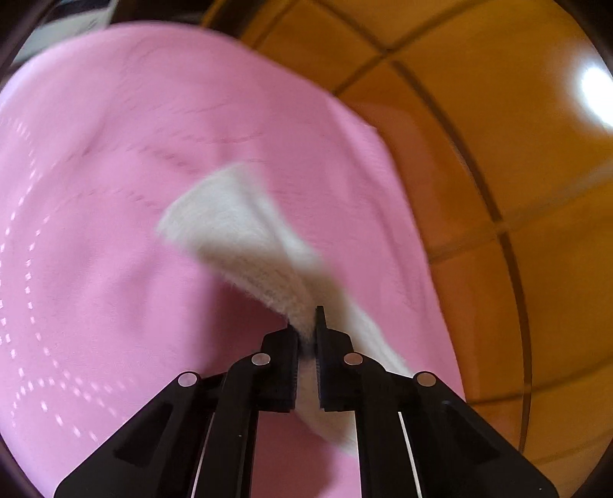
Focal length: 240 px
Depth reading at the spot at (x=173, y=303)? Answer in centimetres.
10.3
Which is nearer in depth, the spot at (x=326, y=208) or the spot at (x=380, y=59)?
spot at (x=326, y=208)
Between the spot at (x=148, y=148) and the spot at (x=120, y=382), which is at greater depth?
spot at (x=148, y=148)
Which is nearer to the camera, would you say: the spot at (x=493, y=202) or the spot at (x=133, y=375)?
spot at (x=133, y=375)
Please compute the straight-line distance between the spot at (x=148, y=148) and the spot at (x=380, y=59). Answer in centimetres.
40.4
